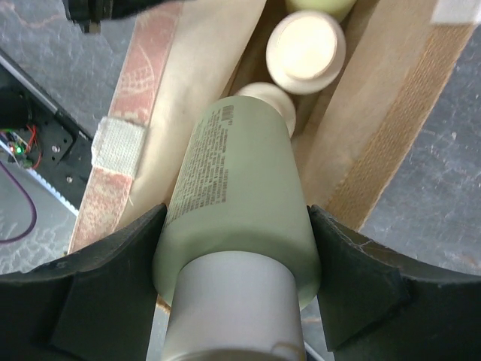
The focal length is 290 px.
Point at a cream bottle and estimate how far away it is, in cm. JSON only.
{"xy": [306, 44], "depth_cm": 22.9}
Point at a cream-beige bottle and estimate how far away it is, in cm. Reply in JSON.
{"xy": [237, 257], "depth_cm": 9.9}
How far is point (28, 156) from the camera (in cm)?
47.9
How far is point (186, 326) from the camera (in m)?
0.084
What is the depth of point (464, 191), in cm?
38.2
